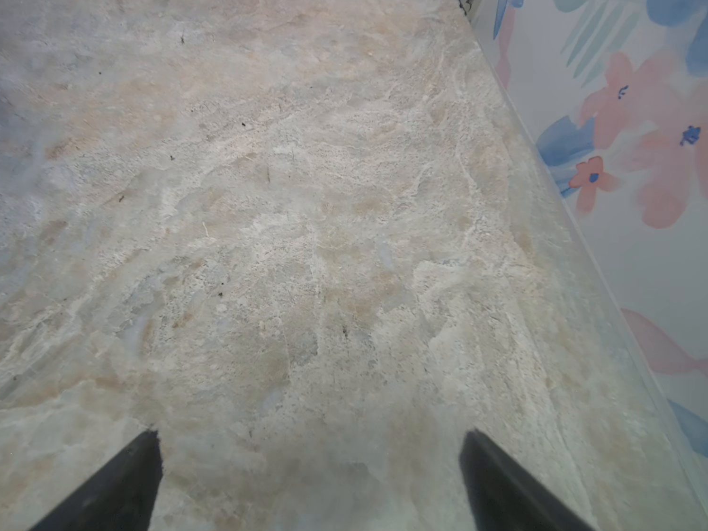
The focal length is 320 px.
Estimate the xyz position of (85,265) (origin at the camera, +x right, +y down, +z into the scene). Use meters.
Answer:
(-0.158, 0.000, 0.170)

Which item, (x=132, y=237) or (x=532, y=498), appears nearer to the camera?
(x=532, y=498)

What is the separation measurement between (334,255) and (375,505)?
130 mm

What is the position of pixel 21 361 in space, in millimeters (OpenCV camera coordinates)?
(-170, 46, 143)

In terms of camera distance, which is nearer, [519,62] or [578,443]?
[578,443]

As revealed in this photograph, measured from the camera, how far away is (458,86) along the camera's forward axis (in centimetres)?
32.3

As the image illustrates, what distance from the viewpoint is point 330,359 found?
18.2 cm

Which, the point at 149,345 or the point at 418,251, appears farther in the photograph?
the point at 418,251

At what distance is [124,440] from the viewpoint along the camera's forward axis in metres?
0.14

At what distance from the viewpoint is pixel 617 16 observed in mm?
305

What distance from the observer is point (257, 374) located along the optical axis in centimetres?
16.9

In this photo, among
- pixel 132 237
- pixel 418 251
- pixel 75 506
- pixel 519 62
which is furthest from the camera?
pixel 519 62

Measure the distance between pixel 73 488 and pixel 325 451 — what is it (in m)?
0.12

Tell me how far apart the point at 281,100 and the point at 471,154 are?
16.7 centimetres

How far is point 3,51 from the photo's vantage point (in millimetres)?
219

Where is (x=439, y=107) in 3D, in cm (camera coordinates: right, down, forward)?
(7.6, -13.5, 30.2)

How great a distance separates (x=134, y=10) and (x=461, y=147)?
317 millimetres

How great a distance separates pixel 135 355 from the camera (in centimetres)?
15.8

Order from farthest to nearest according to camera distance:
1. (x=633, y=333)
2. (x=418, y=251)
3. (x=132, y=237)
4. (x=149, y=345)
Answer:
(x=633, y=333) → (x=418, y=251) → (x=132, y=237) → (x=149, y=345)

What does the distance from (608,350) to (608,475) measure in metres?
0.07

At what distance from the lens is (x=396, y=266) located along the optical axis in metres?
0.22

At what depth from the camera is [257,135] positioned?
0.24 metres

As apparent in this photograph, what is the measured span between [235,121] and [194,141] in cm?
3.6
